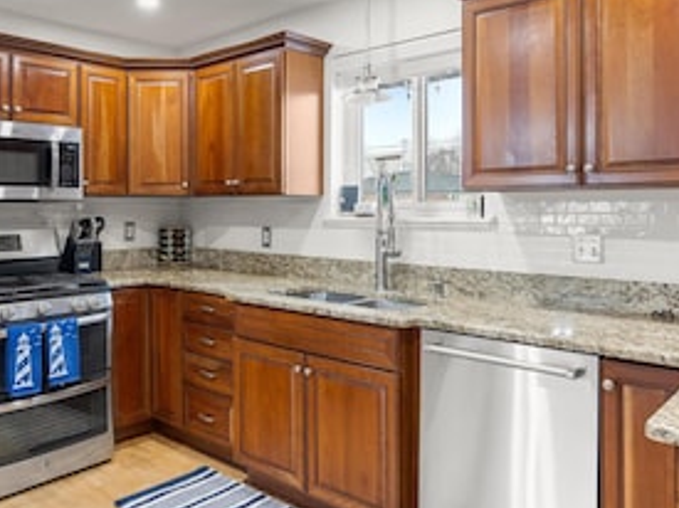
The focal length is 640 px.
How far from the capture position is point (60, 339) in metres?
3.01

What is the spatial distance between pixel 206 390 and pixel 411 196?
1.51 meters

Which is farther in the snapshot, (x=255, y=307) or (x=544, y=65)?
(x=255, y=307)

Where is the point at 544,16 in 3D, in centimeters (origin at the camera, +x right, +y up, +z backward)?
(76, 92, -246)

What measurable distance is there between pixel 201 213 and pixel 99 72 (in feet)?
3.94

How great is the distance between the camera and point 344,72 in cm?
364

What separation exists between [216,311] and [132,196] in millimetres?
1139

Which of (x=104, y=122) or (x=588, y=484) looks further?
(x=104, y=122)

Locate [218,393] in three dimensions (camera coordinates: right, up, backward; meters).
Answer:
(-0.66, -0.71, -3.42)

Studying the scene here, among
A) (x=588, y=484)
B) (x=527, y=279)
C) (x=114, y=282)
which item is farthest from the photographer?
(x=114, y=282)

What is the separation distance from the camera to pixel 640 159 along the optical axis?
2.31 m

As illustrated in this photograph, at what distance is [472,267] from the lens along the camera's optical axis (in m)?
3.13

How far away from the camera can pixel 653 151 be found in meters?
2.29

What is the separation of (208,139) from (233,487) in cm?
197

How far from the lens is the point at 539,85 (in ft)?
8.19

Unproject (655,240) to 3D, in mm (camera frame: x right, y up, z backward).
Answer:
(1194, 74, -2639)

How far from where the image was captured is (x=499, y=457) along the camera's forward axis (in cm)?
232

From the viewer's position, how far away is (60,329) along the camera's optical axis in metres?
3.02

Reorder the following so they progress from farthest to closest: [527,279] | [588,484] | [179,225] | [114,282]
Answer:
[179,225], [114,282], [527,279], [588,484]

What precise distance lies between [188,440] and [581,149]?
254 centimetres

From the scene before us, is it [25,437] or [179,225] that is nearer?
[25,437]

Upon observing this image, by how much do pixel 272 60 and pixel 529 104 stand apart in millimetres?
1542

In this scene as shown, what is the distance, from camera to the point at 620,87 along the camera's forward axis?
233cm
